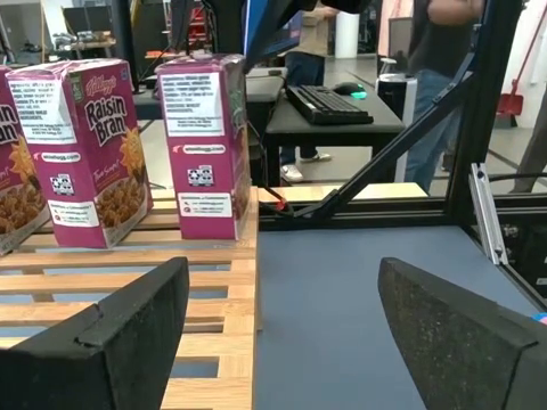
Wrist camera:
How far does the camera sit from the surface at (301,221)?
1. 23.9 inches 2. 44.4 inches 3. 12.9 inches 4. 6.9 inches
1. 23.9 inches
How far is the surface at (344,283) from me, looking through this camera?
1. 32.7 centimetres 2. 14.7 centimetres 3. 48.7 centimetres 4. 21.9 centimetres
3. 48.7 centimetres
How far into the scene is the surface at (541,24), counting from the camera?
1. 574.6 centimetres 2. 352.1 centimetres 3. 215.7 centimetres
2. 352.1 centimetres
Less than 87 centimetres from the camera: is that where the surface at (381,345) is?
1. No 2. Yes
2. Yes
